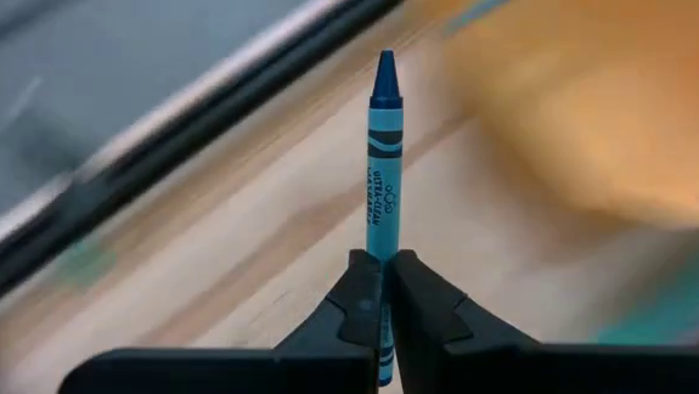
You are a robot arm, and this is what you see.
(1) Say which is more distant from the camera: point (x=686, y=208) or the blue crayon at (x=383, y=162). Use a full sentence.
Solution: As for point (x=686, y=208) and the blue crayon at (x=383, y=162), the farther away is point (x=686, y=208).
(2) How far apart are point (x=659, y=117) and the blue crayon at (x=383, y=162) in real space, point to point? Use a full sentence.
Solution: The estimated distance from the blue crayon at (x=383, y=162) to point (x=659, y=117) is 23.8 cm.
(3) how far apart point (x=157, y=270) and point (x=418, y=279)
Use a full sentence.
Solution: In the real scene, point (x=157, y=270) and point (x=418, y=279) are separated by 19.5 cm, point to point.
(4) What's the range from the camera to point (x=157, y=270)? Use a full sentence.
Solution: The depth of point (x=157, y=270) is 22.9 cm.
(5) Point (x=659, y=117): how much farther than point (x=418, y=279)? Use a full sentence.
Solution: The depth offset of point (x=659, y=117) relative to point (x=418, y=279) is 15.6 cm.
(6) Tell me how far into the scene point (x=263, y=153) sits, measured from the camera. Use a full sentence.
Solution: Point (x=263, y=153) is at a depth of 24.6 cm.
